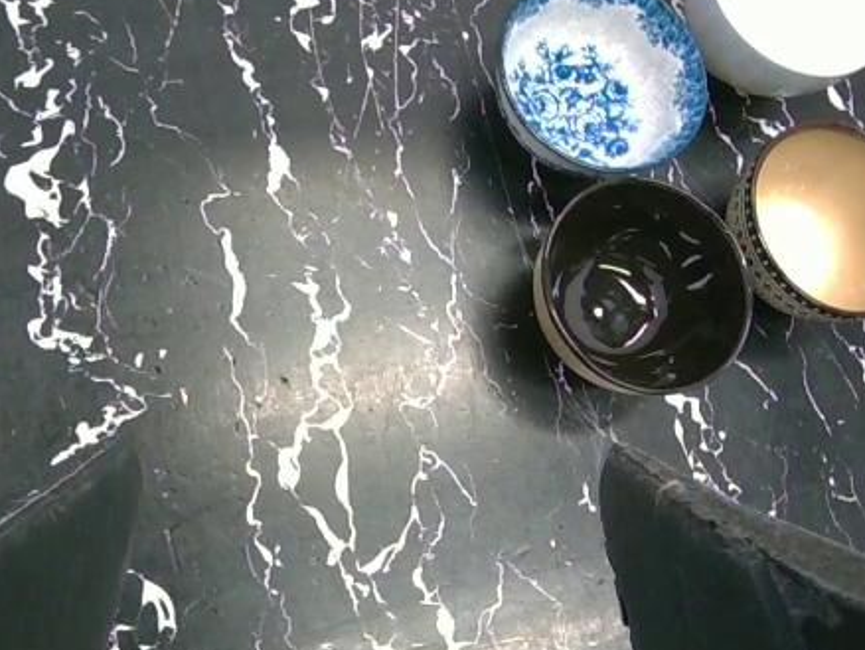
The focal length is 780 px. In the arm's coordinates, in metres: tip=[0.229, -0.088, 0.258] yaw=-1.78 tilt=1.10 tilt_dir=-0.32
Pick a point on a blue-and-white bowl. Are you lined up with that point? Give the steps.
Blue-and-white bowl: pixel (603, 80)
Spot straight below the gripper: (271, 496)
Error right in the image ≈ 0.184 m
Error up in the image ≈ 0.240 m
Image right, in the arm's axes = (cos(yaw), sin(yaw)) = (cos(-1.78), sin(-1.78)) = (-0.208, -0.978)
Image up, in the arm's axes = (-sin(yaw), cos(yaw)) = (0.978, -0.208)
Move = error right · image right + error up · image up = 0.184 · (-0.208, -0.978) + 0.240 · (0.978, -0.208) = (0.196, -0.230) m
New position = tip + move = (0.229, -0.088) + (0.196, -0.230) = (0.425, -0.318) m
Length of the move = √(0.196² + (-0.230)²) = 0.302 m
Lined up (within 0.02 m)? 0.302 ≥ 0.02, so no
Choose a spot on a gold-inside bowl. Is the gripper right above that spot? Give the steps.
Gold-inside bowl: pixel (828, 214)
Spot straight below the gripper: (271, 496)
Error right in the image ≈ 0.314 m
Error up in the image ≈ 0.162 m
Image right, in the arm's axes = (cos(yaw), sin(yaw)) = (cos(-1.78), sin(-1.78)) = (-0.208, -0.978)
Image up, in the arm's axes = (-sin(yaw), cos(yaw)) = (0.978, -0.208)
Move = error right · image right + error up · image up = 0.314 · (-0.208, -0.978) + 0.162 · (0.978, -0.208) = (0.093, -0.341) m
New position = tip + move = (0.229, -0.088) + (0.093, -0.341) = (0.322, -0.429) m
Length of the move = √(0.093² + (-0.341)²) = 0.353 m
Lined up (within 0.02 m)? 0.353 ≥ 0.02, so no
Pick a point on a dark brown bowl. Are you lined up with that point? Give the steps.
Dark brown bowl: pixel (642, 293)
Spot straight below the gripper: (271, 496)
Error right in the image ≈ 0.196 m
Error up in the image ≈ 0.109 m
Image right, in the arm's axes = (cos(yaw), sin(yaw)) = (cos(-1.78), sin(-1.78)) = (-0.208, -0.978)
Image up, in the arm's axes = (-sin(yaw), cos(yaw)) = (0.978, -0.208)
Move = error right · image right + error up · image up = 0.196 · (-0.208, -0.978) + 0.109 · (0.978, -0.208) = (0.066, -0.214) m
New position = tip + move = (0.229, -0.088) + (0.066, -0.214) = (0.295, -0.302) m
Length of the move = √(0.066² + (-0.214)²) = 0.224 m
Lined up (within 0.02 m)? 0.224 ≥ 0.02, so no
